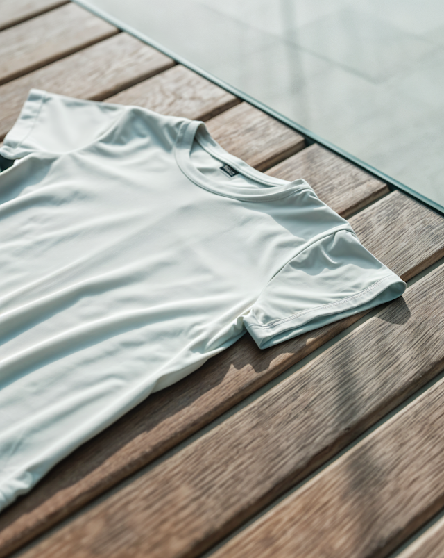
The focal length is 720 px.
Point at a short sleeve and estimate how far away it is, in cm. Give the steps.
Location: (320, 290)
Endpoints: (245, 326), (380, 262)
Size in pixels = √((380 − 245)² + (326 − 262)²) = 149 px
Real size ≈ 16.8 cm
Depth = focal length × real size / size in pixels = 720 × 16.8 / 149 = 81.2 cm
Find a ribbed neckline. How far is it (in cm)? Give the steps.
Location: (233, 162)
Endpoints: (176, 141), (284, 197)
Size in pixels = √((284 − 176)² + (197 − 141)²) = 122 px
Real size ≈ 15.0 cm
Depth = focal length × real size / size in pixels = 720 × 15.0 / 122 = 88.5 cm
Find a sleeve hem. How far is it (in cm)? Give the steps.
Location: (327, 312)
Endpoints: (255, 338), (405, 284)
Size in pixels = √((405 − 255)² + (338 − 284)²) = 159 px
Real size ≈ 17.8 cm
Depth = focal length × real size / size in pixels = 720 × 17.8 / 159 = 80.6 cm
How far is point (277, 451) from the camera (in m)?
0.732
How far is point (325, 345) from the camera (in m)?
0.806
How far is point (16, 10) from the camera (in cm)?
129.2
